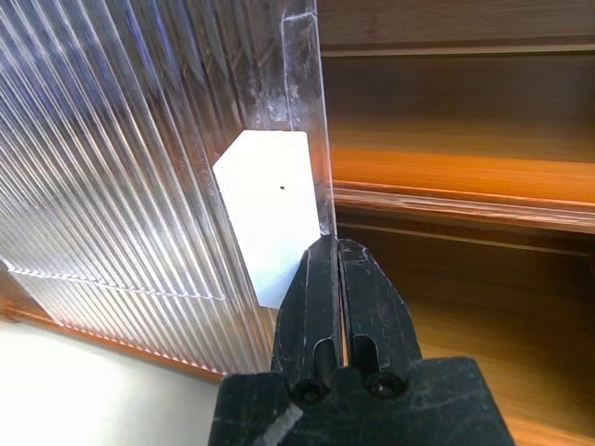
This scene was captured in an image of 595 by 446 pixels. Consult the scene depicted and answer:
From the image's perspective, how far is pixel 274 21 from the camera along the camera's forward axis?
9.0cm

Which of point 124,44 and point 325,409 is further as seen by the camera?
point 124,44

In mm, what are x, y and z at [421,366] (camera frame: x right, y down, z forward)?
(22, 24, 62)

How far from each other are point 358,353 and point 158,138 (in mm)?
113

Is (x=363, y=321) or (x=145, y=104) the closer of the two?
(x=363, y=321)

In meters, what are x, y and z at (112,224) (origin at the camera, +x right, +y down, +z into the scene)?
(-0.097, 0.000, 0.194)

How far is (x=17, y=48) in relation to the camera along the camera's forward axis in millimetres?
142

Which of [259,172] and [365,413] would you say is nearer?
[365,413]

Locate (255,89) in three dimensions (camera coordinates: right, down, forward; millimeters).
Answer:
(-10, -38, 100)

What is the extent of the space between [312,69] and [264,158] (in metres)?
0.026

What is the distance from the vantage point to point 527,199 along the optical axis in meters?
0.260

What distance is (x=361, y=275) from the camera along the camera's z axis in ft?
0.281

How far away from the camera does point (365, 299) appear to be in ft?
0.256

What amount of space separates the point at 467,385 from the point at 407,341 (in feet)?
0.041

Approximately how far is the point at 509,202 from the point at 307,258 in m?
0.232

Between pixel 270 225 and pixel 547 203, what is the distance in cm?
24.2

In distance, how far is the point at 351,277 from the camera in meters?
0.085

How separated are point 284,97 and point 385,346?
0.225 ft

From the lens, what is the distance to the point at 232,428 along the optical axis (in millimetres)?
58

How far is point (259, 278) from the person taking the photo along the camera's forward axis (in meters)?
0.119

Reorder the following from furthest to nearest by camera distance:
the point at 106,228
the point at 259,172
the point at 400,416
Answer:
the point at 106,228 > the point at 259,172 > the point at 400,416

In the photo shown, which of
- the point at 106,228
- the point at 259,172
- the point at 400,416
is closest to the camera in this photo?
the point at 400,416

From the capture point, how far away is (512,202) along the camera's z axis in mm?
263
